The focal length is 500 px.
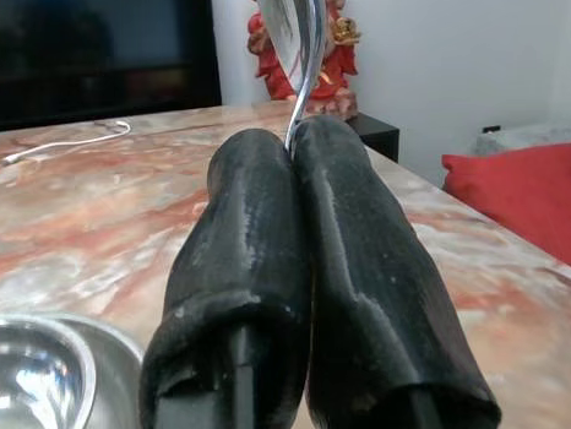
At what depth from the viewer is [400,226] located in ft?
0.233

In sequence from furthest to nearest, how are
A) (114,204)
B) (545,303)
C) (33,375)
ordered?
(114,204) > (545,303) > (33,375)

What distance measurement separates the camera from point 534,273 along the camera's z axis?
370mm

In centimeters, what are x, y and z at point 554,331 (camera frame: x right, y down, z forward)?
(16.5, 7.1, 31.3)

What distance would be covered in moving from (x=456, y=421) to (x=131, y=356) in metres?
0.216

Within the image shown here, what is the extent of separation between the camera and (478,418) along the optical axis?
0.072 meters

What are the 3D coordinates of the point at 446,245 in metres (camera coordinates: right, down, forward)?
(0.133, 0.025, 0.416)

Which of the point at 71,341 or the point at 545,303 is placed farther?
the point at 545,303

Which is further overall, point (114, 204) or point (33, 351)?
point (114, 204)

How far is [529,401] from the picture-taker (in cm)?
26.5

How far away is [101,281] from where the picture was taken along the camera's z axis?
38.4cm

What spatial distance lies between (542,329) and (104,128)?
2.414 feet

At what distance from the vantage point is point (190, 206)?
505mm

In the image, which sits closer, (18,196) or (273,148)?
(273,148)

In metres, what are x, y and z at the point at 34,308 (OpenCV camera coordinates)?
(-0.178, 0.066, 0.350)

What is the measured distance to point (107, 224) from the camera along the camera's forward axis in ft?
1.562

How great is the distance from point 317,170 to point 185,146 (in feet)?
2.169

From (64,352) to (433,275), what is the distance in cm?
22.5

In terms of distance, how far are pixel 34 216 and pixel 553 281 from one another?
1.550 feet

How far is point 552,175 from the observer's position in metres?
0.807

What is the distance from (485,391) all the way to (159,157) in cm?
64.5

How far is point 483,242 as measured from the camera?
41.6 cm

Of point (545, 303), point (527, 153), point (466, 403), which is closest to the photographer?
point (466, 403)
